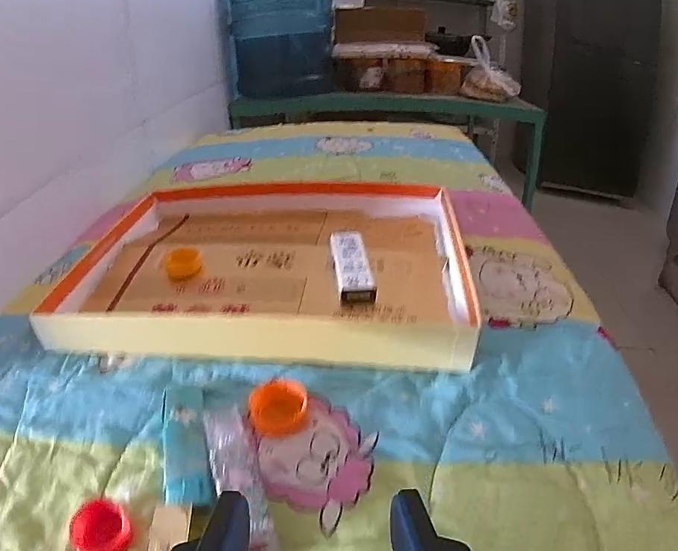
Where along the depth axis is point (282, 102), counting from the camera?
Point (282, 102) sits about 44.3 in away.
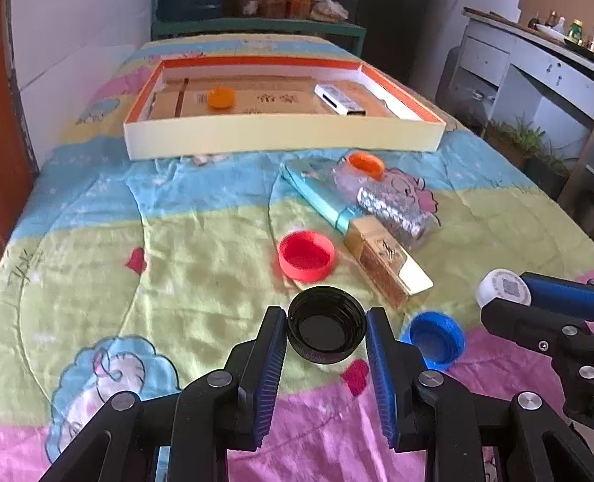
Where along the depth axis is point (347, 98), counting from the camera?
Point (347, 98) sits about 14.0 in away.
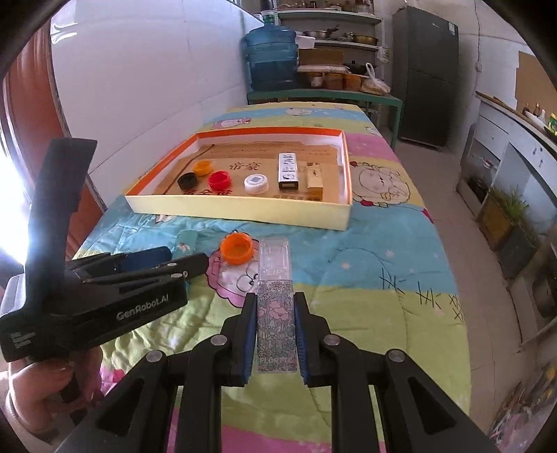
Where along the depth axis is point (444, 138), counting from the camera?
Point (444, 138) sits about 58.6 in away.
